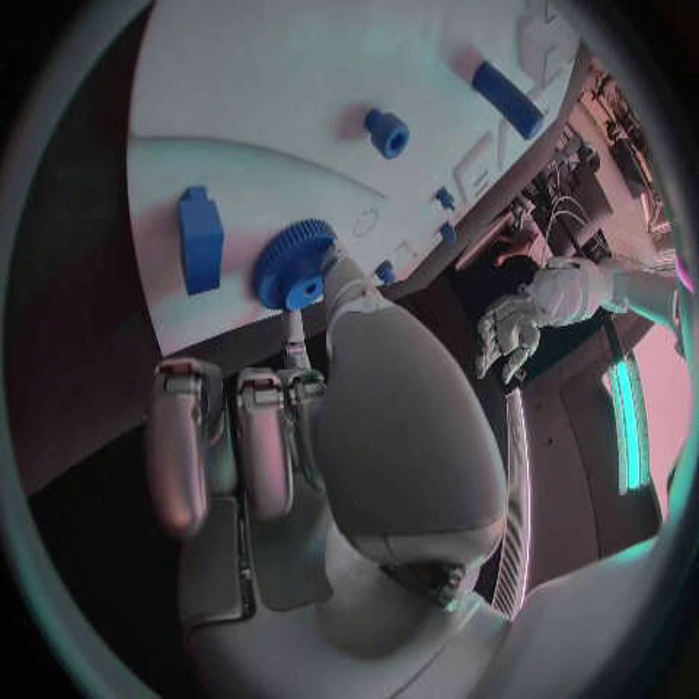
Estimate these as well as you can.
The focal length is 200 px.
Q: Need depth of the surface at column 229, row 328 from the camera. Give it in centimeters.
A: 13.4 cm
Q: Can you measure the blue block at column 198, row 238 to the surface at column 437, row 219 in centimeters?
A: 26.5 cm
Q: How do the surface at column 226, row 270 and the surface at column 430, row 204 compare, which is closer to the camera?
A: the surface at column 226, row 270
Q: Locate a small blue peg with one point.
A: column 385, row 131
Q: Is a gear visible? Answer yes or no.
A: yes
